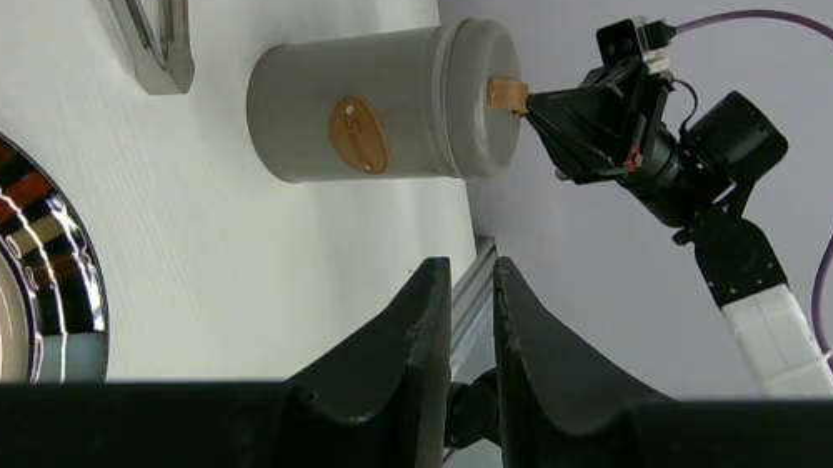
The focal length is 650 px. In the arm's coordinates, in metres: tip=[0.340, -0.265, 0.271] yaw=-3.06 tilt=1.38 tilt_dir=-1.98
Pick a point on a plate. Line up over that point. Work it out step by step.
Plate: at (12, 280)
Where the gripper would land: left of the image
Gap right in the image: about 0.048 m
Gap up in the image: about 0.003 m
Image right, in the arm's axes = (cos(yaw), sin(yaw)) = (cos(-3.06), sin(-3.06)) = (-0.997, -0.082)
Image up, in the arm's axes = (-sin(yaw), cos(yaw)) = (0.082, -0.997)
Move = gap right * image right + gap up * image up = 0.048 * (-0.997, -0.082) + 0.003 * (0.082, -0.997) = (-0.048, -0.007) m
Target = tip + move = (0.340, -0.265) + (-0.048, -0.007) = (0.292, -0.272) m
Distance to move = sqrt((-0.048)^2 + (-0.007)^2) = 0.049 m
Lined up before the move (within 0.02 m)? 0.049 >= 0.02, so no
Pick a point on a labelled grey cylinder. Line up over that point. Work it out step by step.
Labelled grey cylinder: at (385, 104)
Where the gripper would land: left of the image
Gap right in the image: about 0.206 m
Gap up in the image: about 0.118 m
Image right, in the arm's axes = (cos(yaw), sin(yaw)) = (cos(-3.06), sin(-3.06)) = (-0.997, -0.082)
Image up, in the arm's axes = (-sin(yaw), cos(yaw)) = (0.082, -0.997)
Move = gap right * image right + gap up * image up = 0.206 * (-0.997, -0.082) + 0.118 * (0.082, -0.997) = (-0.196, -0.135) m
Target = tip + move = (0.340, -0.265) + (-0.196, -0.135) = (0.144, -0.400) m
Distance to move = sqrt((-0.196)^2 + (-0.135)^2) = 0.238 m
Lined up before the move (within 0.02 m)? 0.238 >= 0.02, so no
